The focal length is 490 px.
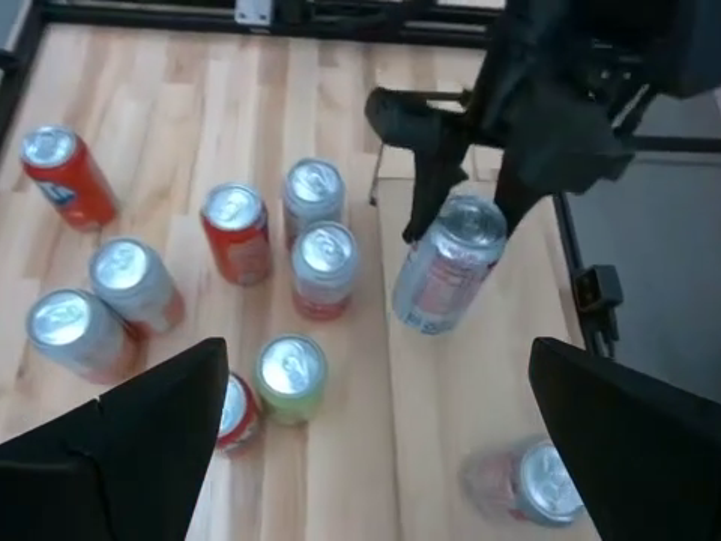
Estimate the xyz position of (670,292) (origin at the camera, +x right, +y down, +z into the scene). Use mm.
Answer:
(1051, 74, 1696)

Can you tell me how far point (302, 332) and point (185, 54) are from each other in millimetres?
481

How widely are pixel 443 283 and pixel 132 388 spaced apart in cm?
30.7

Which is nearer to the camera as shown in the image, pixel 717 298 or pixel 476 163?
pixel 476 163

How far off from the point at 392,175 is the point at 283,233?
17.3 centimetres

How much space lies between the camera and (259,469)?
46.8 cm

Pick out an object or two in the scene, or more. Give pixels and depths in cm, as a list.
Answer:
- silver can (452, 269): 35.6 cm
- standing cans (323, 269): 45.4 cm

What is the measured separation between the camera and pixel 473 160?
694 mm

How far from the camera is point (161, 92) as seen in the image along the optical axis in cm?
68.2

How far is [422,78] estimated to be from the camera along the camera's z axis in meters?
0.76

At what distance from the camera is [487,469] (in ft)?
1.49

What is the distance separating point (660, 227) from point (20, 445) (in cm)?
211.1

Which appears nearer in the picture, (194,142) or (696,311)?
(194,142)

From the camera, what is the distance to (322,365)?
404 mm

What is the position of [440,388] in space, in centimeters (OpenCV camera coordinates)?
(7.9, 11.7, 48.8)

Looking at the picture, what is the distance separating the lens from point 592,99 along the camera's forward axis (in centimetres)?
26.7

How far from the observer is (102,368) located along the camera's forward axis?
0.45m

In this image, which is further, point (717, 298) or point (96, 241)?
point (717, 298)
